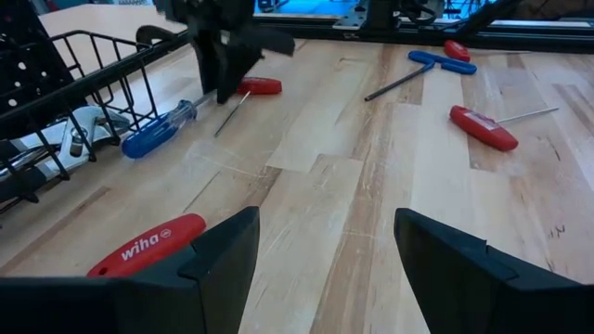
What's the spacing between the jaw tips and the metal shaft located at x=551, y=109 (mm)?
362 mm
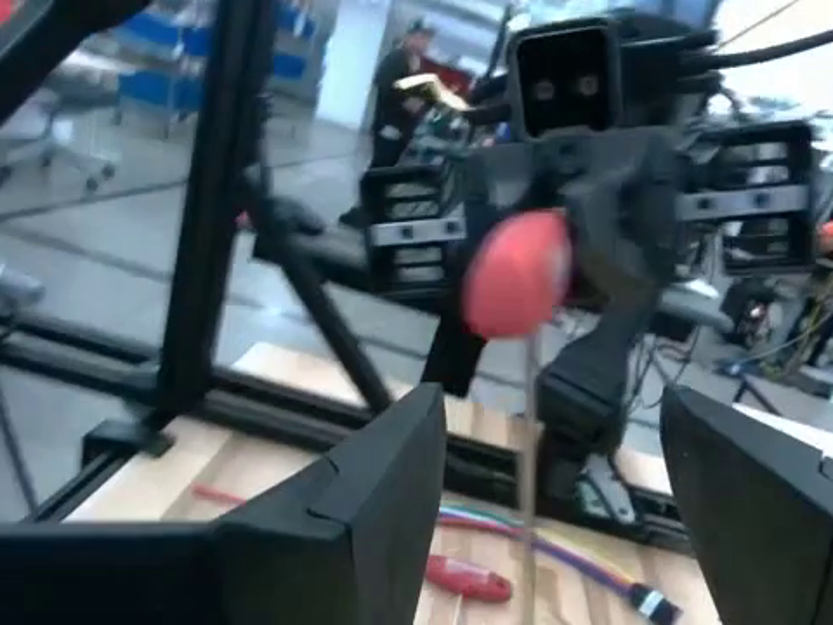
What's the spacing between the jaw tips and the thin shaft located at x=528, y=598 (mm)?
393 mm
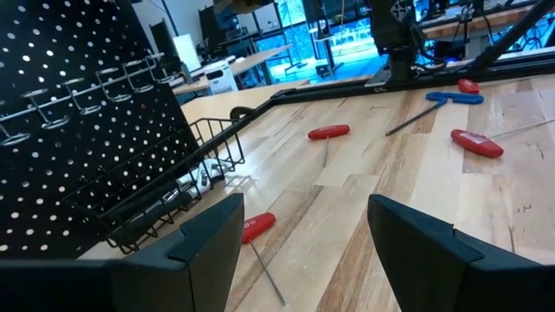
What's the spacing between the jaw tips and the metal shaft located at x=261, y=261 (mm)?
214 mm
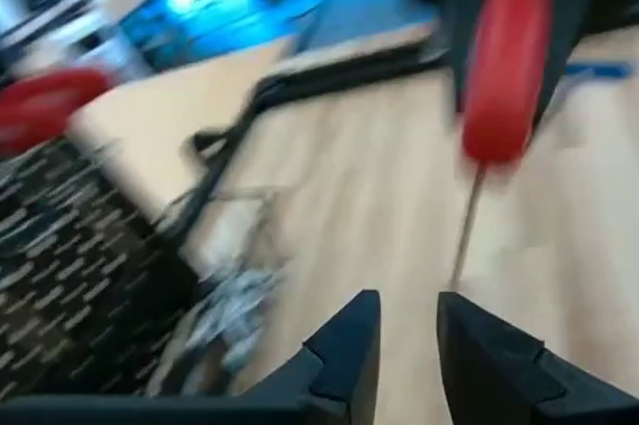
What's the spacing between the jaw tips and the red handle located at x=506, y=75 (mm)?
66 mm
